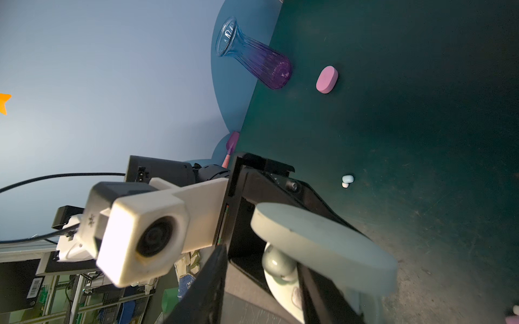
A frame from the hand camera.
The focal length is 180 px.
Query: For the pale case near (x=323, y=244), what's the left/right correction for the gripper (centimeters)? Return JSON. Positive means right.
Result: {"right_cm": 2.2}
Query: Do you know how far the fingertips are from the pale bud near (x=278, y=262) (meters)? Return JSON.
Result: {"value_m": 0.009}
